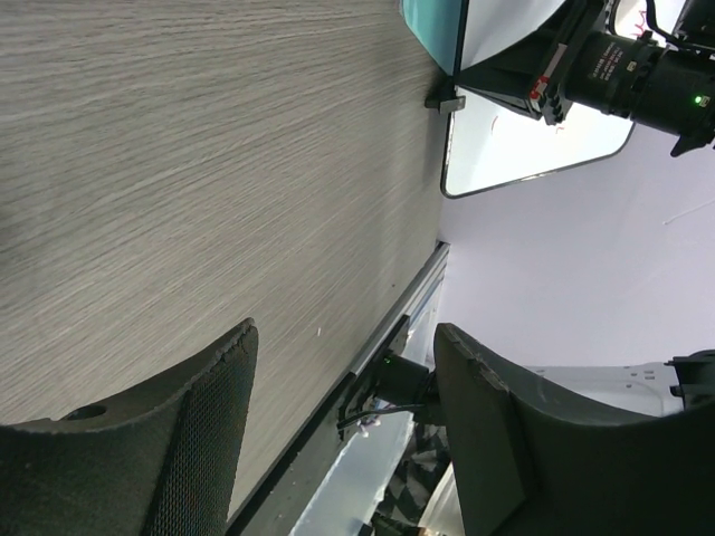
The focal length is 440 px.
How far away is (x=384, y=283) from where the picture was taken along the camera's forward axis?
51.7 cm

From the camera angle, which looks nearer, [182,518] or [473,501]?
[182,518]

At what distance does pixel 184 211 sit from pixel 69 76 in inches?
2.84

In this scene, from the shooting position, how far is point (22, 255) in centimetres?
14.1

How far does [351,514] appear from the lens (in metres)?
0.74

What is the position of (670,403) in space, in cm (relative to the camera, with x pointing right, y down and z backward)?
(28.8, 12.3, -40.0)

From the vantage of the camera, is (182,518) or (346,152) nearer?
(182,518)

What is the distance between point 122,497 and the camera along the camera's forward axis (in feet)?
0.20

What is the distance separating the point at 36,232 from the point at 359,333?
14.59 inches

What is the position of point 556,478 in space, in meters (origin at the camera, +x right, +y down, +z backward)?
(0.028, 0.029, -0.061)

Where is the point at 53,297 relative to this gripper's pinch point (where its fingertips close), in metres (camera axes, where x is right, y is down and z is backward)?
(-0.106, -0.009, -0.006)

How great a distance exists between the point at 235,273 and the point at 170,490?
0.595 ft

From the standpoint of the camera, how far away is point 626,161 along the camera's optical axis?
0.62 m

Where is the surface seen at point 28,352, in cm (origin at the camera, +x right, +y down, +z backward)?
(-11.6, 2.9, -15.3)

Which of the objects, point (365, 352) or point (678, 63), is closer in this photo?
point (678, 63)

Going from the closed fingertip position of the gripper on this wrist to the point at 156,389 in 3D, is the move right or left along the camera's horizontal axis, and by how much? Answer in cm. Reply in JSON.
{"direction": "left", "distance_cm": 3.6}

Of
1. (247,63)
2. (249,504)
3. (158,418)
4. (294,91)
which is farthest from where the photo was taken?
(249,504)

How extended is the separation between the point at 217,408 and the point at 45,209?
0.320 feet

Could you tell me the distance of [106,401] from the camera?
7.8 centimetres

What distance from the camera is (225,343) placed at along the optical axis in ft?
0.38

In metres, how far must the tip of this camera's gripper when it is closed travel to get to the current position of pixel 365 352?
0.39

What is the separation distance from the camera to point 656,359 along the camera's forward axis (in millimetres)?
736

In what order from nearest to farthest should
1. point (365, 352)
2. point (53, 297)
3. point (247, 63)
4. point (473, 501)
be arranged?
1. point (473, 501)
2. point (53, 297)
3. point (247, 63)
4. point (365, 352)

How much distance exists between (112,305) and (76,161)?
0.06 metres

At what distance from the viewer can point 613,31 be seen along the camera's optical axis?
371 mm

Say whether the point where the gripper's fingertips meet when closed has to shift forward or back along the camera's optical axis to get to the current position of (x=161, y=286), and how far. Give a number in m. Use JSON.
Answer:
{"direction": "forward", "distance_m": 0.051}

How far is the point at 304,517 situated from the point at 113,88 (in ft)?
1.62
